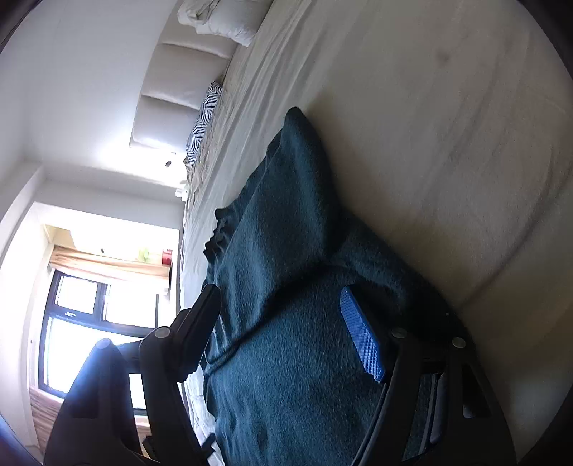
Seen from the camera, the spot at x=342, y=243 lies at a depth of 15 cm.
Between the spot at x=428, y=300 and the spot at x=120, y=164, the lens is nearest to the spot at x=428, y=300.
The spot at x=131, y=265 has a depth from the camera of 238 cm.
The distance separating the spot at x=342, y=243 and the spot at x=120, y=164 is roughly 264 cm.
